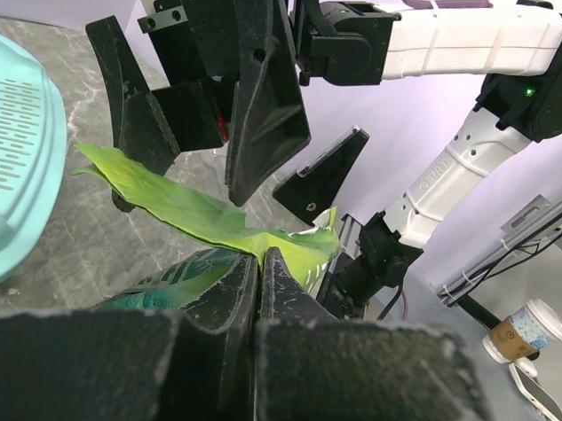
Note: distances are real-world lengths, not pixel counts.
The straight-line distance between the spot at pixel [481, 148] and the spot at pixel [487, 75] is 8.2 cm.
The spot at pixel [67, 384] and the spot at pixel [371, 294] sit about 56.6 cm from each other.
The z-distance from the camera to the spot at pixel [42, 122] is 29.8 cm.
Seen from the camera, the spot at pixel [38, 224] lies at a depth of 24.1 cm.
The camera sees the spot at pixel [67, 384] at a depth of 3.0 cm.
